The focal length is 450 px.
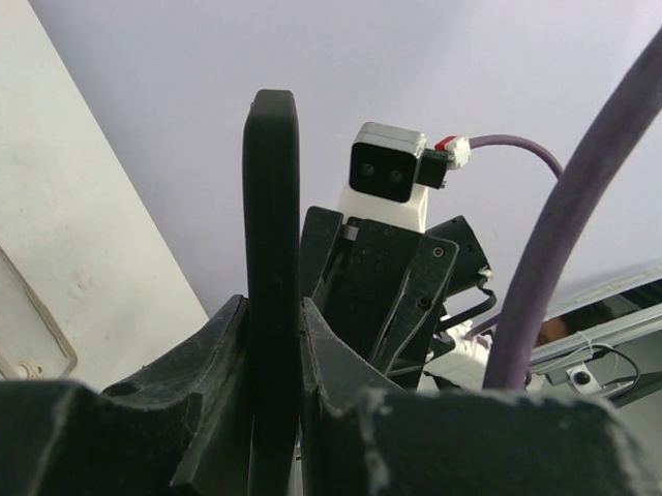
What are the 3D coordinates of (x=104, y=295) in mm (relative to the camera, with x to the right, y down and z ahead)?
(-274, 57, 517)

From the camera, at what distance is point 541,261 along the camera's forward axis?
9.9 cm

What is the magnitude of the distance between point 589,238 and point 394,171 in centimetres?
75.8

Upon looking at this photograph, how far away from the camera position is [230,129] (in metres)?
0.736

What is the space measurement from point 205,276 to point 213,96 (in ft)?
1.030

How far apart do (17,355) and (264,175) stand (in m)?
0.396

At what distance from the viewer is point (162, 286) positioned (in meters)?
0.667

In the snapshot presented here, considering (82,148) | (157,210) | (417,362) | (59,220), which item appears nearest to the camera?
(417,362)

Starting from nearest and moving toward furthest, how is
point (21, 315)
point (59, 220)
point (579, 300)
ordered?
point (21, 315), point (59, 220), point (579, 300)

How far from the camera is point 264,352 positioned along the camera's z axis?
97mm

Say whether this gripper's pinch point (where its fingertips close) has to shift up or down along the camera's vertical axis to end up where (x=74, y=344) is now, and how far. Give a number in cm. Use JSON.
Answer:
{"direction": "down", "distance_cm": 8.1}

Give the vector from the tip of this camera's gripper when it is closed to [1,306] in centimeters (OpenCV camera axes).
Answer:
(-27.2, 3.3, 21.8)

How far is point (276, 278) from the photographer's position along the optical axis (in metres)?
0.091

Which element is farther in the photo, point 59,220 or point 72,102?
point 72,102

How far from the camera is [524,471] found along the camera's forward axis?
3.1 cm

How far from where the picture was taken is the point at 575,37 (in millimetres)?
753

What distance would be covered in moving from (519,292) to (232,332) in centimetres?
6.6

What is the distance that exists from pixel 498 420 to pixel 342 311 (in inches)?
8.80

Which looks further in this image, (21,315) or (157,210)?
(157,210)

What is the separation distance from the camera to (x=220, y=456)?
0.074m

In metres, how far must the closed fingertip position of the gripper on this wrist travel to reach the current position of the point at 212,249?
0.672

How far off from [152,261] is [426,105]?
1.673 feet

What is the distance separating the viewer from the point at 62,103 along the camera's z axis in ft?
1.950

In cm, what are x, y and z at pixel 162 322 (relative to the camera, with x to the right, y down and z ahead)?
(-24.2, 10.8, 62.4)

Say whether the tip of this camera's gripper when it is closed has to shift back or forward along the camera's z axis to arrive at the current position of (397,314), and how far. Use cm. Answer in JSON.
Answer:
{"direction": "forward", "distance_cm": 9.4}

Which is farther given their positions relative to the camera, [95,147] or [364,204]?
[95,147]

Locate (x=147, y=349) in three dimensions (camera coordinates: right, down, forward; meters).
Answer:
(-0.238, 0.132, 0.559)
